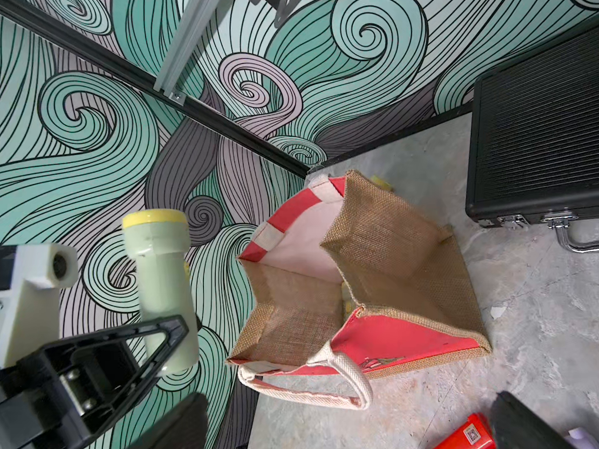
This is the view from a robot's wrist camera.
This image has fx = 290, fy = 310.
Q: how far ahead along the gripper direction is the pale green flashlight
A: 13.1 cm
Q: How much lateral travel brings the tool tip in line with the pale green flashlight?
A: 14.8 cm to the left
